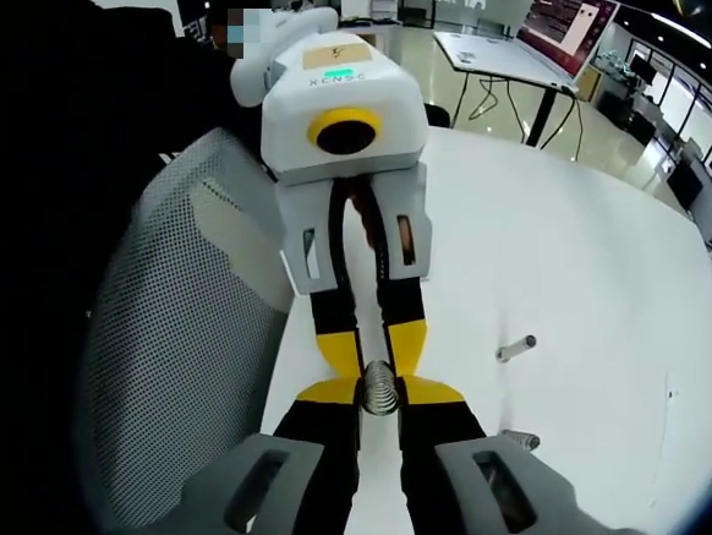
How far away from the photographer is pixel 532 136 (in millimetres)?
564

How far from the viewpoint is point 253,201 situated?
249mm

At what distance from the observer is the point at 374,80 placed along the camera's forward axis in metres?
0.069

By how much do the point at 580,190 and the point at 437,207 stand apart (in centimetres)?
31.2

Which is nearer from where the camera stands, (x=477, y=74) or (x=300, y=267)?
(x=300, y=267)

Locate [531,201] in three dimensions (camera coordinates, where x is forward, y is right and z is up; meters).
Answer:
(0.320, 0.264, 0.101)

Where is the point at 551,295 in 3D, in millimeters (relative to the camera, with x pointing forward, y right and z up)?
(245, 231, -34)

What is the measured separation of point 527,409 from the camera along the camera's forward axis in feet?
0.618

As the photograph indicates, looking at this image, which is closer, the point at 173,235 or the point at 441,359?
the point at 173,235

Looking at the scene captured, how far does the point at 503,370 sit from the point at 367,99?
25.5cm

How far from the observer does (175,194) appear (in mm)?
175

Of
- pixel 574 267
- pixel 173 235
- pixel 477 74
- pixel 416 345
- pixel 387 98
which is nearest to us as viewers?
pixel 387 98

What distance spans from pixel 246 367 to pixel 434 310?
207 millimetres

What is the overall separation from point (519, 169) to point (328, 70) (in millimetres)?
419

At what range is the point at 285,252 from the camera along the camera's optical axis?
134mm

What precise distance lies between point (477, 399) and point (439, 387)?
15.8 cm

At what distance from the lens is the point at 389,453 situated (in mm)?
188

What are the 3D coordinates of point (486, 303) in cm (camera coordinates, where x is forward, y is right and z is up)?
(25.2, 13.9, -3.8)

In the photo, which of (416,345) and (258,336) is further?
(258,336)

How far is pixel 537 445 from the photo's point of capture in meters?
0.127

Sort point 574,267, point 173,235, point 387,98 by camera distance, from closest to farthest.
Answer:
point 387,98
point 173,235
point 574,267

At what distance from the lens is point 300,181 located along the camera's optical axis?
0.126 meters

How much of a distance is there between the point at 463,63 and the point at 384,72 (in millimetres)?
413
